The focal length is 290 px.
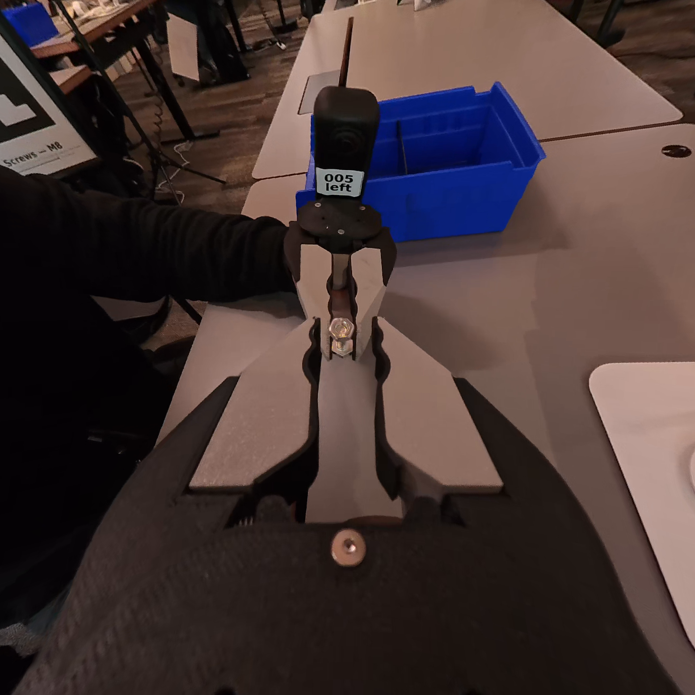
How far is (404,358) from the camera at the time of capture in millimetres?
104

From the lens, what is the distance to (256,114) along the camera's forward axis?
2.666m

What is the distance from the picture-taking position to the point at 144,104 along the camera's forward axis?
3.240 m

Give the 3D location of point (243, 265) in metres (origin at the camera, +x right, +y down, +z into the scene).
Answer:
(-0.133, -0.105, 0.370)

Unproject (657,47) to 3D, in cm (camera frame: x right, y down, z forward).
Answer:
(231.4, -224.3, 217.8)

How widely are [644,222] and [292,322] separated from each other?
0.473 meters

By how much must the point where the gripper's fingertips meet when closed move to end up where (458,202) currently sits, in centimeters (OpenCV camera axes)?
(13.8, -16.5, 21.0)

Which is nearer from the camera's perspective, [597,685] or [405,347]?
[597,685]

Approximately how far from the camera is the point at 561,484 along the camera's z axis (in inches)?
2.52

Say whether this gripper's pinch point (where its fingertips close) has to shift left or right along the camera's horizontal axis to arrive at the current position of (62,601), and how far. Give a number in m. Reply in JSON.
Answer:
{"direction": "left", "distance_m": 0.391}

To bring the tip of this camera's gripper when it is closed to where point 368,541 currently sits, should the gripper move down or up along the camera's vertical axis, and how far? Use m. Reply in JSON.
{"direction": "down", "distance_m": 0.048}

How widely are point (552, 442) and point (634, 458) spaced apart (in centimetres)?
5.9

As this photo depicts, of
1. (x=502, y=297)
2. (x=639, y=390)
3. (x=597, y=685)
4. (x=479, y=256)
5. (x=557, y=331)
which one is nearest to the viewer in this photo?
(x=597, y=685)

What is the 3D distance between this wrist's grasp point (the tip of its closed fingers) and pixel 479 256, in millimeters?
315

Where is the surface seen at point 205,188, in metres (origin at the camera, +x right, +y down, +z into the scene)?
(-1.027, -1.153, 2.109)

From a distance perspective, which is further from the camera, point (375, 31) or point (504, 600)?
point (375, 31)

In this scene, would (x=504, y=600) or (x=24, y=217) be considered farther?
(x=24, y=217)

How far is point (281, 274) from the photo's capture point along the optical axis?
0.367m

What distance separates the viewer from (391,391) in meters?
0.090

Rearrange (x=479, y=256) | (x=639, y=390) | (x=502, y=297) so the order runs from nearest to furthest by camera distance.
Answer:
(x=639, y=390) < (x=502, y=297) < (x=479, y=256)

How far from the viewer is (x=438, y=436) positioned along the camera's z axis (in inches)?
2.94

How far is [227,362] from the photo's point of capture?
14.23 inches

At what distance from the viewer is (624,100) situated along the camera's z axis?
20.72 inches

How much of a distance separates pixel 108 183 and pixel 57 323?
178.2 cm

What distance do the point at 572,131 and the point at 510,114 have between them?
8.65 inches

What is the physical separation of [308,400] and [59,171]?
2.914ft

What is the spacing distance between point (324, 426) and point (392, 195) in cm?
28.2
